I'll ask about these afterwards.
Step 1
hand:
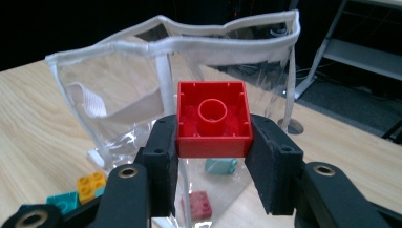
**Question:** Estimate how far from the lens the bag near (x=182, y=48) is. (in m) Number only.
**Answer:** 0.169

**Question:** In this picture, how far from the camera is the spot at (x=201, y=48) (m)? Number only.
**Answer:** 0.174

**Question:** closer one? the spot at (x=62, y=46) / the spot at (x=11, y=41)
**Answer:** spot at (x=11, y=41)

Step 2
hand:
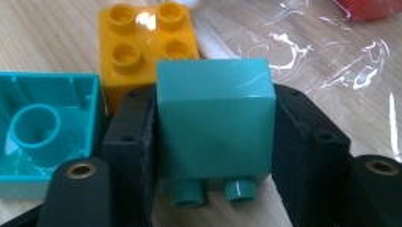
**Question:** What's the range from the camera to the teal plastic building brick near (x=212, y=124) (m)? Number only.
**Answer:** 0.082

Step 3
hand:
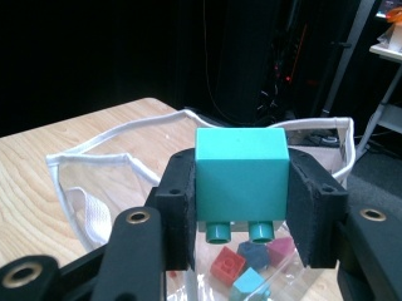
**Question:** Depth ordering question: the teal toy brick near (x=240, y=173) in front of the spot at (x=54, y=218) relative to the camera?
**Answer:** yep

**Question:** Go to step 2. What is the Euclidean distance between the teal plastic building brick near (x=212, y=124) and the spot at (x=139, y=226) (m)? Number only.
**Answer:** 0.028

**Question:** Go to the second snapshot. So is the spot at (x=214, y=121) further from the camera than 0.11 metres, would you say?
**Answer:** nope

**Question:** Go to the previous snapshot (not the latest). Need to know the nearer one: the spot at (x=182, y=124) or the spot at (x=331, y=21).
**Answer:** spot at (x=182, y=124)

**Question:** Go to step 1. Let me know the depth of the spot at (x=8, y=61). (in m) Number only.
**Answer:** 1.106

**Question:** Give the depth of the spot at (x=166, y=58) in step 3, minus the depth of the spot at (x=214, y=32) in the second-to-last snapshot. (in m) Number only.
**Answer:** 1.501

